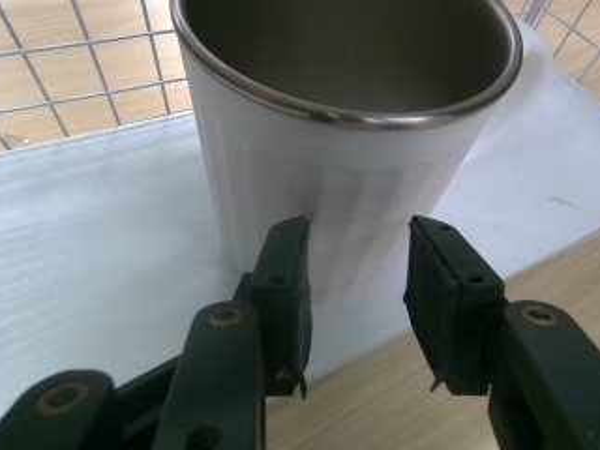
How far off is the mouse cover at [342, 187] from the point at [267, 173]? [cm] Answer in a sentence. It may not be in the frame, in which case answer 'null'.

null

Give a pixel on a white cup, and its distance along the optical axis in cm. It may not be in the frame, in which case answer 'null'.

[345, 141], 7.5 cm

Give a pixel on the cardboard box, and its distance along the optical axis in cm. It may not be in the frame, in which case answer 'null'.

null

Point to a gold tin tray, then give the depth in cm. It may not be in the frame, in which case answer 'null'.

null

